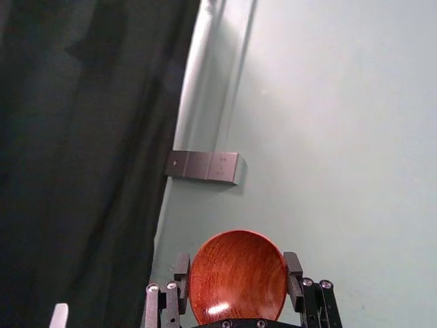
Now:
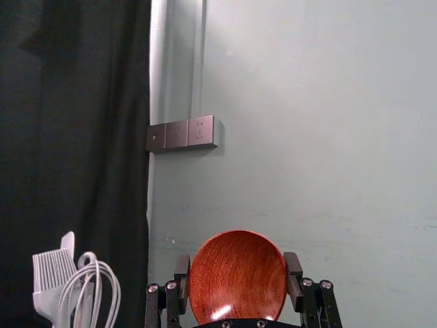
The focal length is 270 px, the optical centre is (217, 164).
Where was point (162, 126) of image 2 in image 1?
[185, 153]
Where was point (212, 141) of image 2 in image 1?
[232, 179]
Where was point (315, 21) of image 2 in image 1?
[358, 75]
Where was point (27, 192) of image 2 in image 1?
[42, 204]
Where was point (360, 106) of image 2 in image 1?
[395, 174]
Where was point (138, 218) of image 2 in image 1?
[146, 243]
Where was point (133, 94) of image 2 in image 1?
[161, 117]
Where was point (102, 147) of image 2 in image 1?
[122, 166]
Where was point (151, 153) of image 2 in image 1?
[170, 178]
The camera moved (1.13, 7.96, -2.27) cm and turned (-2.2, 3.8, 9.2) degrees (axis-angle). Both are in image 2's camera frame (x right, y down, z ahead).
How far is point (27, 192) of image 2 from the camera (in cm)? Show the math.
Match in image 1: (42, 204)
Lens distortion: small
With the camera's turn undone = (42, 204) rotated by (2.2, -3.8, -9.2) degrees = (25, 225)
Parallax in y = 225 - 192 = 33 px
Pixels from centre = 225 - 164 = 61 px
Depth = (focal length * move down - pixels from centre * move ahead) / parallax = (270 * 7.96 - 61 * (-2.27)) / 33 = (2149.2 - (-138.47)) / 33 = 2287.67 / 33 = 69.3 cm
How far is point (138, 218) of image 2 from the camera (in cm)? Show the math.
Match in image 1: (146, 243)
Lens distortion: small
With the camera's turn undone = (146, 243) rotated by (2.2, -3.8, -9.2) degrees = (140, 245)
Parallax in y = 245 - 218 = 27 px
Pixels from centre = 245 - 164 = 81 px
Depth = (focal length * move down - pixels from centre * move ahead) / parallax = (270 * 7.96 - 81 * (-2.27)) / 27 = (2149.2 - (-183.87)) / 27 = 2333.07 / 27 = 86.4 cm
